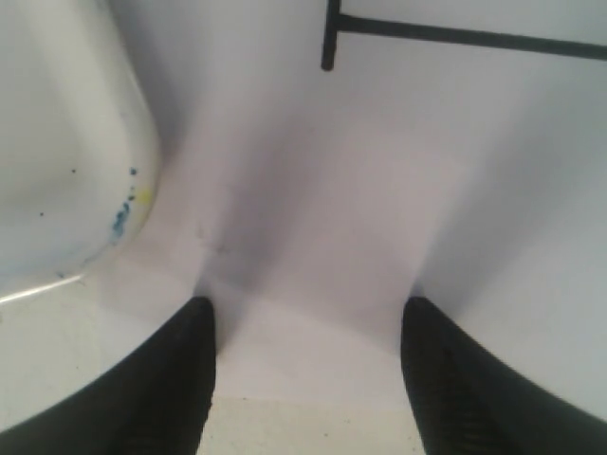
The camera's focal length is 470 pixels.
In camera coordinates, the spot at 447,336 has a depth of nine centimetres.
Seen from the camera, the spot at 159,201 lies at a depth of eleven centimetres.
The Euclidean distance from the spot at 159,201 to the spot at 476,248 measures eight centimetres.
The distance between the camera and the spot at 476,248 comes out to twelve centimetres.
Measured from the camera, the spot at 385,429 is thirteen centimetres away.
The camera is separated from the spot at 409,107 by eleven centimetres.
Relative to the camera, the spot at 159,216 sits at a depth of twelve centimetres.
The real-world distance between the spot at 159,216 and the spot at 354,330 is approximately six centimetres.
